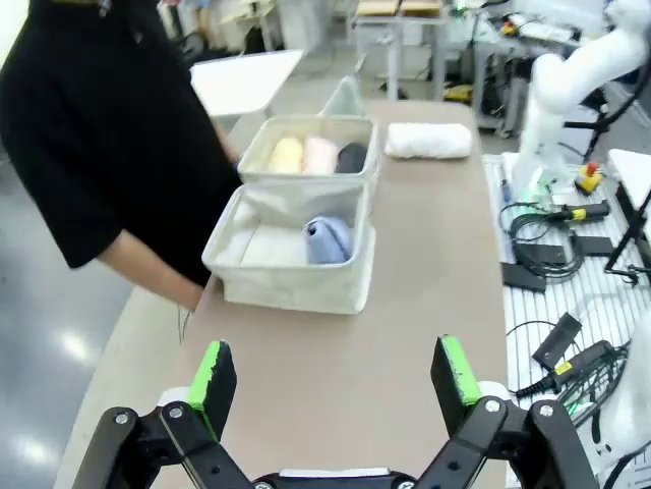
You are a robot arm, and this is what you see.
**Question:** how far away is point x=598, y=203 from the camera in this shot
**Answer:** 0.93 metres

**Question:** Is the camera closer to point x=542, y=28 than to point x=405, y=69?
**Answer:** yes

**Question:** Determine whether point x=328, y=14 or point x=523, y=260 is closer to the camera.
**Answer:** point x=523, y=260

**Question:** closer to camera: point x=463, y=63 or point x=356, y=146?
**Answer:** point x=356, y=146

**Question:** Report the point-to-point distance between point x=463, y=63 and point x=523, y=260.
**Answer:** 2.50 metres

